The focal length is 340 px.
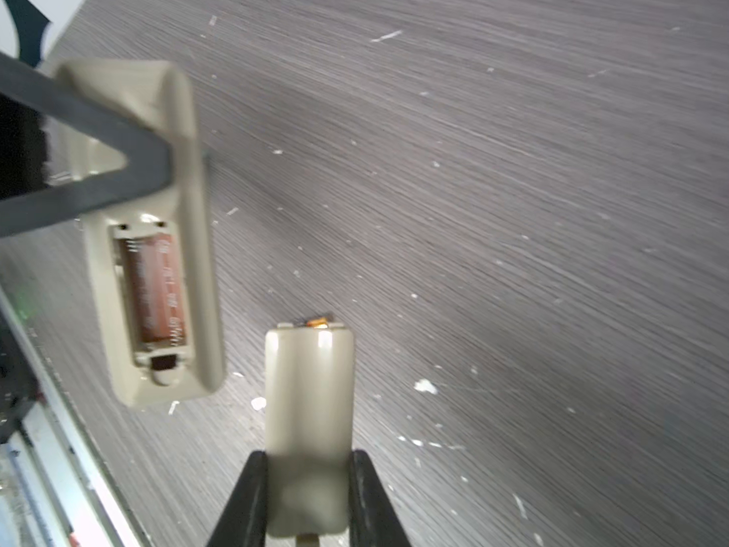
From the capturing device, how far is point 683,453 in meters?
0.175

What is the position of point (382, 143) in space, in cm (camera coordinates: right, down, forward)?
(1.0, -8.6, 24.4)

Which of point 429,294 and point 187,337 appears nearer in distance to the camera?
point 187,337

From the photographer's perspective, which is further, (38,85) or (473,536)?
(473,536)

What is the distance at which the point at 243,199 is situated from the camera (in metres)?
0.256

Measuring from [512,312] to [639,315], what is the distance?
0.054 m

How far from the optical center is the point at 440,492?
18.4 centimetres

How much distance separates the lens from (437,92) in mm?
246

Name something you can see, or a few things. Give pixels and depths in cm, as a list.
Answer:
- remote (207, 284): 13.4 cm

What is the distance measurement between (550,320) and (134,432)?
283 millimetres

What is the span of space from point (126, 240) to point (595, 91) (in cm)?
26.6

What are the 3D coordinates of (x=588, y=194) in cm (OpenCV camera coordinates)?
(12.1, -4.1, 21.1)

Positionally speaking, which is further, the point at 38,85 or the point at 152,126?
the point at 152,126

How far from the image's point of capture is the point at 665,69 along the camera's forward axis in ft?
0.727

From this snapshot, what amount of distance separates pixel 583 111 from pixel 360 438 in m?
0.223

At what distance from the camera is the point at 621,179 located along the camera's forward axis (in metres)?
0.210

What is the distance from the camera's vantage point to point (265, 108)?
0.902 ft

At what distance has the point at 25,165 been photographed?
0.367ft
